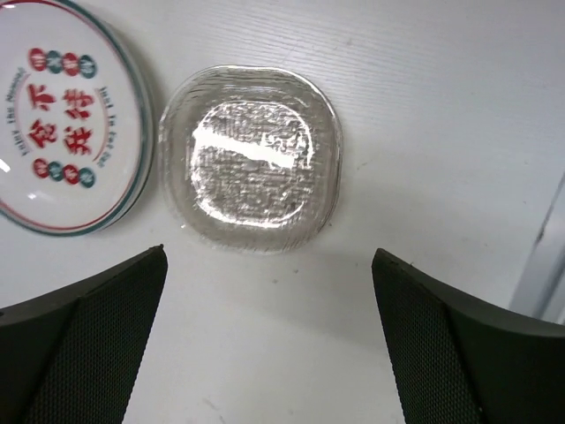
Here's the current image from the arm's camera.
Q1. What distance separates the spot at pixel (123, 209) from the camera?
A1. ~0.298 m

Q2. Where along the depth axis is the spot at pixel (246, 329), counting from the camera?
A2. ~0.335 m

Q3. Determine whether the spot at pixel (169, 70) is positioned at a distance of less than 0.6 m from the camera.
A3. Yes

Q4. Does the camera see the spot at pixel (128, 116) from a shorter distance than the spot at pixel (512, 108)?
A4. No

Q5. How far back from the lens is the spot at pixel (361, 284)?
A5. ~0.302 m

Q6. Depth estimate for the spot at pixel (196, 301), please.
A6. ~0.341 m

